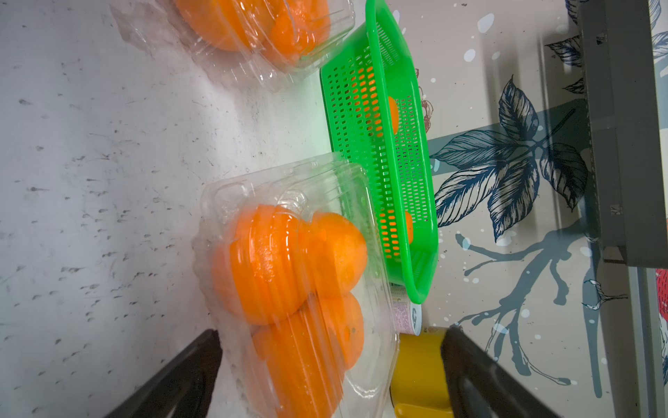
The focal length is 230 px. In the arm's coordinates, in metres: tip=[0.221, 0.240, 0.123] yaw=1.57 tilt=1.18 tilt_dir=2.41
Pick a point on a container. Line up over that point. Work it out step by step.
Container: pixel (251, 289)
Where the gripper would land: (185, 317)
Gap right in the image ≈ 0.008 m
Gap up in the image ≈ 0.017 m
Image right, in the arm's axes = (cos(yaw), sin(yaw)) = (cos(1.57), sin(1.57)) = (0.001, 1.000)
Image up, in the arm's axes = (-sin(yaw), cos(yaw)) = (-1.000, 0.001)
Move = gap right · image right + gap up · image up = 0.008 · (0.001, 1.000) + 0.017 · (-1.000, 0.001) = (-0.017, 0.008) m
New position = tip + move = (0.221, 0.240) + (-0.017, 0.008) = (0.204, 0.248) m
Length of the move = √((-0.017)² + 0.008²) = 0.019 m
Already lined up (within 0.02 m)? 0.019 < 0.02, so yes
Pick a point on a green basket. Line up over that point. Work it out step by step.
Green basket: pixel (372, 70)
Where the gripper would land: (185, 317)
Gap right in the image ≈ 0.121 m
Gap up in the image ≈ 0.244 m
Image right, in the arm's axes = (cos(yaw), sin(yaw)) = (cos(1.57), sin(1.57)) = (0.001, 1.000)
Image up, in the arm's axes = (-sin(yaw), cos(yaw)) = (-1.000, 0.001)
Move = gap right · image right + gap up · image up = 0.121 · (0.001, 1.000) + 0.244 · (-1.000, 0.001) = (-0.244, 0.121) m
New position = tip + move = (0.221, 0.240) + (-0.244, 0.121) = (-0.023, 0.361) m
Length of the move = √((-0.244)² + 0.121²) = 0.272 m
Already lined up (within 0.02 m)? 0.272 ≥ 0.02, so no
